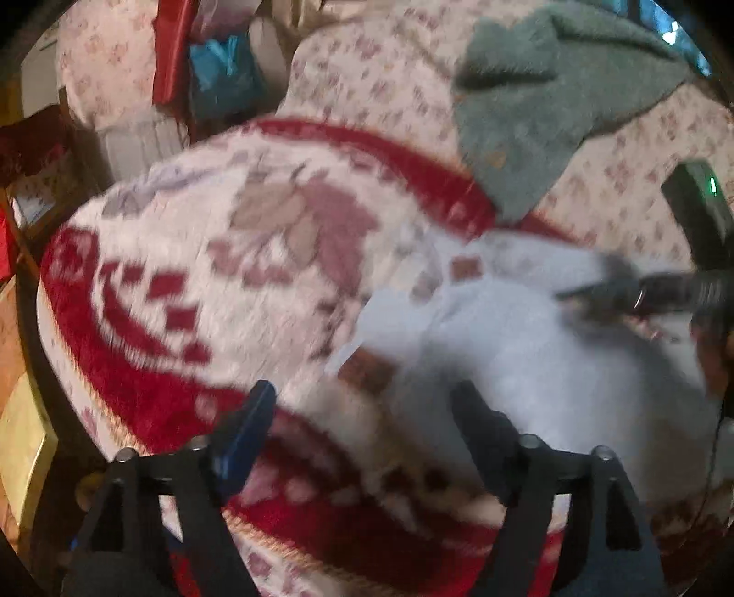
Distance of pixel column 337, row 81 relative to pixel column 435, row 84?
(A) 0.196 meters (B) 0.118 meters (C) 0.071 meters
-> (A) 0.196 meters
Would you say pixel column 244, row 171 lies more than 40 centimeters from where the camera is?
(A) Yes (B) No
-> (B) No
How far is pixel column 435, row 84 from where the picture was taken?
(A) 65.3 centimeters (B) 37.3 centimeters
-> (B) 37.3 centimeters
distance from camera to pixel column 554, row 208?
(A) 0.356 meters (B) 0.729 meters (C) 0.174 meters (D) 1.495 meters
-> (A) 0.356 meters
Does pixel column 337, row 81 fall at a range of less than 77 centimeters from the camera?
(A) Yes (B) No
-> (A) Yes
